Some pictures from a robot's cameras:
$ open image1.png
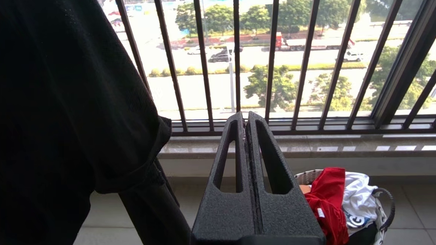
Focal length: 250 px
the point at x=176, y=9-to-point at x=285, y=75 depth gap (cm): 15.7
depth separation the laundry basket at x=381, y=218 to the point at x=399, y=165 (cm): 33.4
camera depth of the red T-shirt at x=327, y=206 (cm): 74.7
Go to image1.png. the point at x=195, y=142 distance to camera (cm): 119.0
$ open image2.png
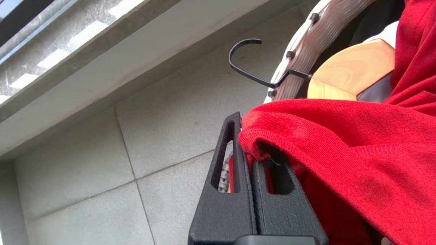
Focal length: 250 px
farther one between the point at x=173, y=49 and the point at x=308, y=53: point at x=173, y=49
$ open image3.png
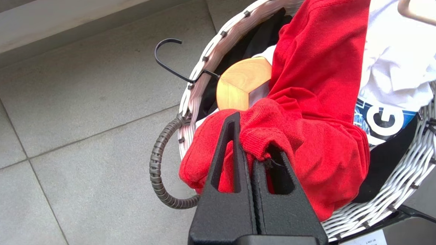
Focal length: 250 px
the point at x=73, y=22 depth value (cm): 51.0
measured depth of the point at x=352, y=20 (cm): 28.8
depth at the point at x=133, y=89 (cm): 67.9
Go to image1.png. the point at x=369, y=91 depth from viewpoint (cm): 104.9
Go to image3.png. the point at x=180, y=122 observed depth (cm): 33.3
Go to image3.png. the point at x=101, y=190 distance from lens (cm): 68.6
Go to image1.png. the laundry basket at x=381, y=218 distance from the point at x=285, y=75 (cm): 61.2
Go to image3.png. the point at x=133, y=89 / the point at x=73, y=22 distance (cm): 21.3
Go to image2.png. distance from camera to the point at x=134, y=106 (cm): 72.7
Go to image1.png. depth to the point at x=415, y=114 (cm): 104.1
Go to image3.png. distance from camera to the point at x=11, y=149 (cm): 66.1
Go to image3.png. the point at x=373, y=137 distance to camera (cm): 33.4
